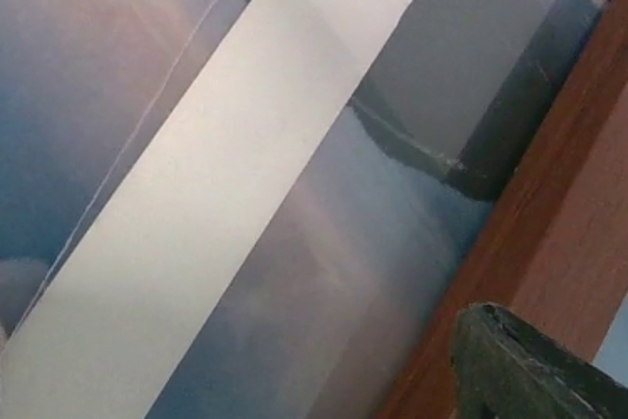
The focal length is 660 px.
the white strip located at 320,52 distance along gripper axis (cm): 3.8
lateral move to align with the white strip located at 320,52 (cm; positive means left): -1.7
